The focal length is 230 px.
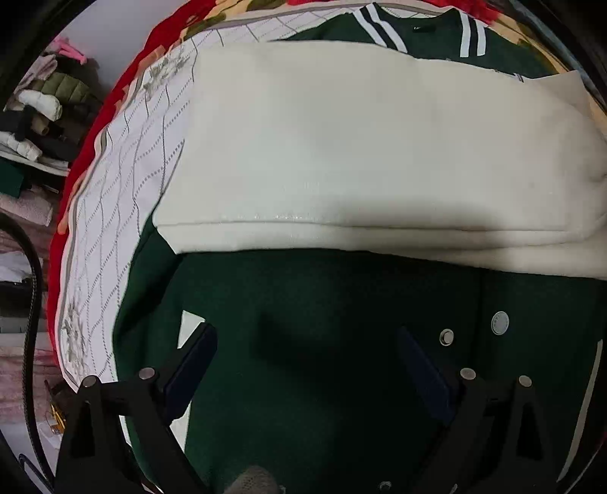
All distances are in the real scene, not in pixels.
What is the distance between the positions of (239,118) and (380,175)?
4.69 inches

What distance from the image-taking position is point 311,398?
0.117 m

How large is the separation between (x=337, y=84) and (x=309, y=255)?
126mm

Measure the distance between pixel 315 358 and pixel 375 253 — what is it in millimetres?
66

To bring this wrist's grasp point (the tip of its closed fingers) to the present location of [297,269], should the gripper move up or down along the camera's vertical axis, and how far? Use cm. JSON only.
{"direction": "up", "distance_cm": 2.7}

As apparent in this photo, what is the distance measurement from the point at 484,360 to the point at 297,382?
10.9 centimetres

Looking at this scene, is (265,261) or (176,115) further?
(176,115)

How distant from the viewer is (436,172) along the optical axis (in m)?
0.107

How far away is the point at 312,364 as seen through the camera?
0.396 ft

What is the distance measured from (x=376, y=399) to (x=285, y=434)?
6.2 cm

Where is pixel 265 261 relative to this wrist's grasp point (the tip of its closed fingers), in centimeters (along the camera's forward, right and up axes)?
(0.9, -2.2, 3.2)

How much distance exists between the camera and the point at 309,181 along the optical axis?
12.8cm

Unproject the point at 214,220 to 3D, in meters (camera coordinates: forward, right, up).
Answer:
(0.143, -0.058, 0.023)

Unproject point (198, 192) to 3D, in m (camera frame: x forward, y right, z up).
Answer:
(0.153, -0.076, 0.046)

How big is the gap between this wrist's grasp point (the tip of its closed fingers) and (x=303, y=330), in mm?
8

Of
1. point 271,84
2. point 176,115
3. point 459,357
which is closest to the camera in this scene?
point 459,357

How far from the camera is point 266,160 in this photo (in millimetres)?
140

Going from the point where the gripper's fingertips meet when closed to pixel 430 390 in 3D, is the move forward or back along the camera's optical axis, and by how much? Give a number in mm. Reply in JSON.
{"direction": "back", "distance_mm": 60}

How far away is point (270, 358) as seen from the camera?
12.8 centimetres

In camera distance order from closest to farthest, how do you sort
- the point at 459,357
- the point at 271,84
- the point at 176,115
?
the point at 459,357
the point at 271,84
the point at 176,115

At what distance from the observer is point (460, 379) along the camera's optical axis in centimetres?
6.2

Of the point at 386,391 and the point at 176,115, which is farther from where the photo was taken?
the point at 176,115

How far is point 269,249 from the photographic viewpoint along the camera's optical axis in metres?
0.140

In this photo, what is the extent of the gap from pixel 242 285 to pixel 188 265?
0.170ft

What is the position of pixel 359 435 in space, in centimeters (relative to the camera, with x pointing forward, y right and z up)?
(10.4, 3.3, -10.4)

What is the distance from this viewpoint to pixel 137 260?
160 millimetres

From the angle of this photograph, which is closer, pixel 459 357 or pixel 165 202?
pixel 459 357
